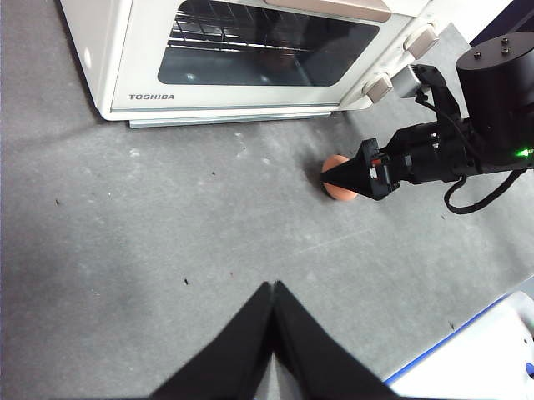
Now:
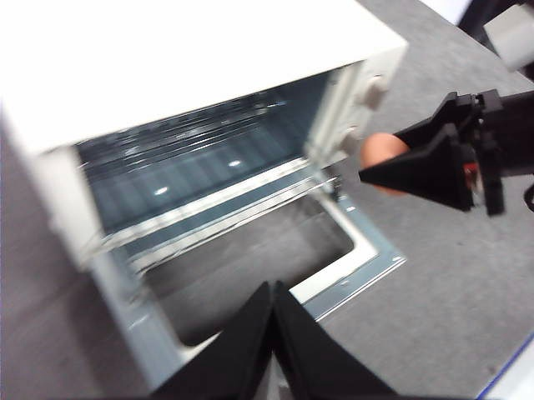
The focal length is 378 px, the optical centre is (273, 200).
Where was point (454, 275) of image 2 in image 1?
[433, 240]
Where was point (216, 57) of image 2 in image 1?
out of view
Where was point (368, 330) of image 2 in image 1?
[355, 261]
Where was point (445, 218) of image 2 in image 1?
[434, 193]
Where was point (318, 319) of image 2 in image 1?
[317, 236]
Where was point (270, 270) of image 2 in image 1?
[277, 184]
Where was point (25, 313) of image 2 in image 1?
[26, 141]
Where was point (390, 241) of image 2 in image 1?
hidden
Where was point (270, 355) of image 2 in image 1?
on the gripper
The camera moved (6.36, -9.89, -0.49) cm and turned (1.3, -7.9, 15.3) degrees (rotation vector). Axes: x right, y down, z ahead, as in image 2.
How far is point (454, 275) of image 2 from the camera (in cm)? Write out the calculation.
In image 1: (433, 240)
Lens distortion: small
Without the rotation = (433, 240) rotated by (-1.3, 7.9, -15.3) degrees = (505, 198)
Shift in y = 198 - 275 = -77 px
Pixels from centre = 198 - 200 = -2 px
Depth = (focal length · move down - pixels from centre · move ahead) / shift = (378 · (-9.89) - (-2) · (-0.49)) / (-77) = (-3738.42 - 0.98) / (-77) = -3739.4 / (-77) = 48.6 cm
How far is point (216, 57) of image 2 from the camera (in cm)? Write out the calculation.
In image 1: out of view, so can't triangulate
Depth by eye ≈ 31.0 cm
